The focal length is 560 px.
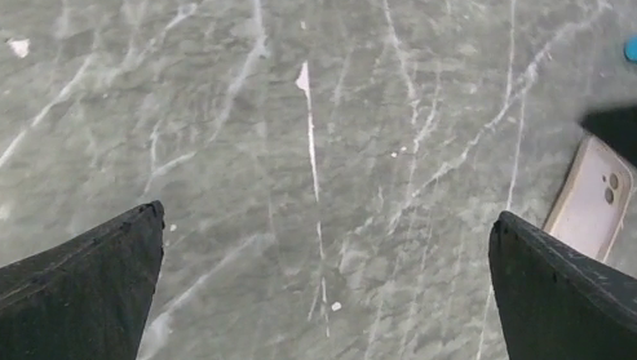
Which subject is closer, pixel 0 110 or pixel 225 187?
pixel 0 110

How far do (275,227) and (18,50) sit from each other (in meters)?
0.19

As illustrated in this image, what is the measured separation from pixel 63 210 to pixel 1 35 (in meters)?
0.10

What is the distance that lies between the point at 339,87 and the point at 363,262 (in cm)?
13.1

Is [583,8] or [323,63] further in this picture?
[583,8]

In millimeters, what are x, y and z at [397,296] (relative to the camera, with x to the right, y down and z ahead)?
(60, 88, 423)

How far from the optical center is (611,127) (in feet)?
1.08

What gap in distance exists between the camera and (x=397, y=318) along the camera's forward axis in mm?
422

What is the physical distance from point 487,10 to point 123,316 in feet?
1.46

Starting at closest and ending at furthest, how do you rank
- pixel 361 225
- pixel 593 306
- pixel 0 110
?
pixel 593 306 → pixel 0 110 → pixel 361 225

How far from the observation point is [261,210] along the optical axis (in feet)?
1.25

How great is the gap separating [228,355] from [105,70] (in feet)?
0.64

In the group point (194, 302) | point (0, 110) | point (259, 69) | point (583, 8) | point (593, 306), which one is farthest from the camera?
point (583, 8)

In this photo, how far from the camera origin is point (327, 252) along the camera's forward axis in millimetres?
400

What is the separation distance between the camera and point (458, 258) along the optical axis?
0.45 metres

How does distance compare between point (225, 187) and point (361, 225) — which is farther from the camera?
point (361, 225)

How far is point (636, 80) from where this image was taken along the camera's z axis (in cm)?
57.1

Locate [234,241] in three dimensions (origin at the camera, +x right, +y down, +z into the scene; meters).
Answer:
(-0.054, 0.040, 0.371)

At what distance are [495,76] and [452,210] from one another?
129mm

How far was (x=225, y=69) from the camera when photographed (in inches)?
14.73

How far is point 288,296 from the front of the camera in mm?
385

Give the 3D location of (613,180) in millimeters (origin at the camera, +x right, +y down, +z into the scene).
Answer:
(295, 0, 541)

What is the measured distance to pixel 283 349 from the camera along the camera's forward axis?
15.03 inches
